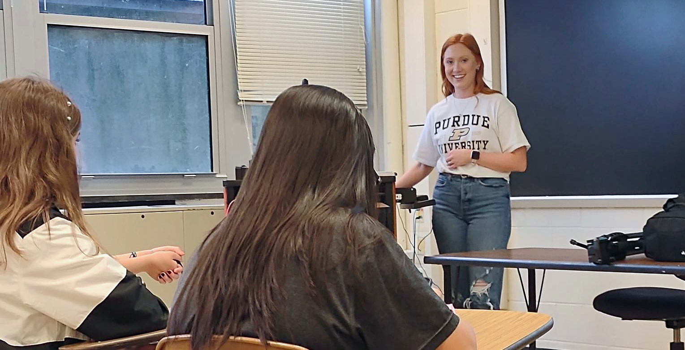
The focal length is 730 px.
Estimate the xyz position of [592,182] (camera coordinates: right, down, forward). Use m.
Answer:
(1.18, 0.03, 3.45)

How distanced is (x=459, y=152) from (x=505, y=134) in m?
0.23

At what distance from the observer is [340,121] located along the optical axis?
47.3 inches

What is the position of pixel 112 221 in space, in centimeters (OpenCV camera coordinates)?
(-94, 19, 298)

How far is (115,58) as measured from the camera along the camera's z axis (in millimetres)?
3305

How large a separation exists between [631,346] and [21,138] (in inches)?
113

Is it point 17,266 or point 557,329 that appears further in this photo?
point 557,329

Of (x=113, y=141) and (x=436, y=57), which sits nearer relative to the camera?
(x=113, y=141)

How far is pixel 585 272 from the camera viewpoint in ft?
11.6

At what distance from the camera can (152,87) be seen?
3.38 metres

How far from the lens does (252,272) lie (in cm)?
112

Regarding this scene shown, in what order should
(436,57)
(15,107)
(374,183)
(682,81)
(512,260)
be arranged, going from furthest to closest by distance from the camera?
(436,57)
(682,81)
(512,260)
(15,107)
(374,183)

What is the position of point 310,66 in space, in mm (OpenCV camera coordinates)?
(-162, -553, 3689)

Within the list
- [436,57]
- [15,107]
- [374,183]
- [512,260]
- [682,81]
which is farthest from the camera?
[436,57]

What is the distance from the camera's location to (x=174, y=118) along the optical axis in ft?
11.3

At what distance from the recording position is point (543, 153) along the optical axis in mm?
3594

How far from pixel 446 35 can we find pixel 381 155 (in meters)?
0.73

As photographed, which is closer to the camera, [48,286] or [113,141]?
[48,286]

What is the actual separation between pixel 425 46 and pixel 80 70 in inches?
67.9

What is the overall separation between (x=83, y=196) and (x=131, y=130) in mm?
374

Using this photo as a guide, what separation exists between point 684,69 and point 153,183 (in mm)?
2437

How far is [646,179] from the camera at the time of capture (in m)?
3.29

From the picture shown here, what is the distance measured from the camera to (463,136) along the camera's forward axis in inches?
123
